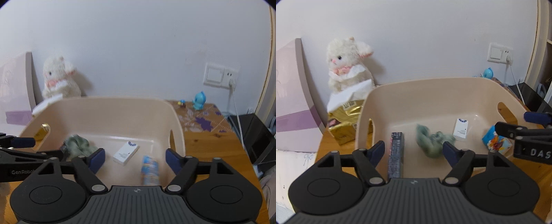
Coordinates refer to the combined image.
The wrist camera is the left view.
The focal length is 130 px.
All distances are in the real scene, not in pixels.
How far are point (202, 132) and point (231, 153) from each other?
0.383ft

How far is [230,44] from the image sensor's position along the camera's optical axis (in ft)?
1.168

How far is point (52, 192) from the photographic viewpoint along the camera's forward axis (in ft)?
0.149

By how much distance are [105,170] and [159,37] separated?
0.455m

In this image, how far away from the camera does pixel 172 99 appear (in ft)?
1.744

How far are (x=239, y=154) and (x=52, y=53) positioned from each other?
0.806m

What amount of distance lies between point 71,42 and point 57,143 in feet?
1.317

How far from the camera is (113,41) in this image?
407 mm

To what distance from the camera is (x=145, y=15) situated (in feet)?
1.123

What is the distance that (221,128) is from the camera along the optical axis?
1.253 feet

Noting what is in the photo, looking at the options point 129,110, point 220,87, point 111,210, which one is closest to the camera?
point 111,210

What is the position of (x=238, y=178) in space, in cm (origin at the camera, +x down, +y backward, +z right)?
(3.4, -5.3, 5.9)

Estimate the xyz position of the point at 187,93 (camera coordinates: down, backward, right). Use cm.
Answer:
(-11.8, -50.9, 20.7)

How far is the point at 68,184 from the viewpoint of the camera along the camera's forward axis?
0.178ft

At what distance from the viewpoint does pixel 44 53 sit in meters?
0.418

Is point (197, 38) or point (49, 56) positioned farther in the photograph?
point (49, 56)

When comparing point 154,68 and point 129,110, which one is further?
point 154,68
